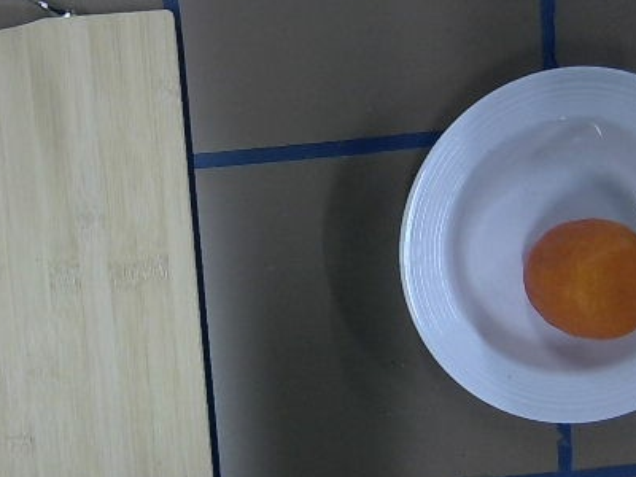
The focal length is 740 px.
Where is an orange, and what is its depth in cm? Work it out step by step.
Pixel: (593, 277)
Opposite edges: (592, 220), (592, 337)
Apparent size = 337 - 220 = 117 px
Physical size ≈ 7.0 cm
Distance = focal length * physical size / apparent size = 740 * 7.0 / 117 = 44.3 cm
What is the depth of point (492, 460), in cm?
50.5
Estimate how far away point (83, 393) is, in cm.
48.2
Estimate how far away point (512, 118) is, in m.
0.45
